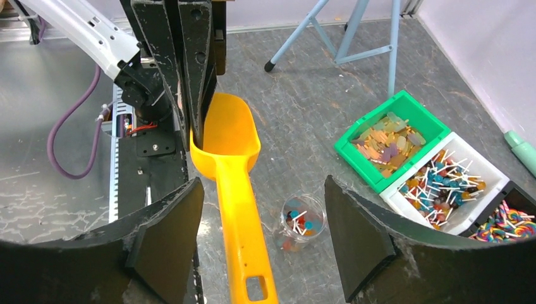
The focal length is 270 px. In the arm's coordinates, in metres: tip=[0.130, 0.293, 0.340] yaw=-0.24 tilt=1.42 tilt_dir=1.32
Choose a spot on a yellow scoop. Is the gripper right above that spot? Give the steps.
Yellow scoop: pixel (224, 161)
Where the gripper would land: (259, 203)
Gap right in the image ~ -0.026 m
Gap up in the image ~ 0.034 m
Image right, in the arm's axes = (cos(yaw), sin(yaw)) = (cos(-0.24), sin(-0.24)) = (0.971, -0.238)
Image up, in the arm's axes = (-sin(yaw), cos(yaw)) = (0.238, 0.971)
Move = gap right * image right + gap up * image up = -0.026 * (0.971, -0.238) + 0.034 * (0.238, 0.971) = (-0.017, 0.039) m
Target = tip + move = (0.130, 0.293) + (-0.017, 0.039) = (0.113, 0.332) m
Distance to move = sqrt((-0.017)**2 + 0.039**2) = 0.043 m
Lined up (within 0.02 m)? 0.043 >= 0.02, so no
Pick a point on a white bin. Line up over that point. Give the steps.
White bin: pixel (462, 218)
Where the gripper would land: (259, 203)
Gap right in the image ~ 0.345 m
Gap up in the image ~ 0.070 m, after correcting for the viewing angle (in raw pixels, the point is below the landing spot)
Image right, in the arm's axes = (cos(yaw), sin(yaw)) = (cos(-0.24), sin(-0.24)) = (0.971, -0.238)
Image up, in the arm's axes = (-sin(yaw), cos(yaw)) = (0.238, 0.971)
Move = gap right * image right + gap up * image up = 0.345 * (0.971, -0.238) + 0.070 * (0.238, 0.971) = (0.352, -0.014) m
Target = tip + move = (0.130, 0.293) + (0.352, -0.014) = (0.482, 0.279) m
Distance to move = sqrt(0.352**2 + (-0.014)**2) = 0.352 m
Lined up before moving (within 0.02 m)? 0.352 >= 0.02, so no
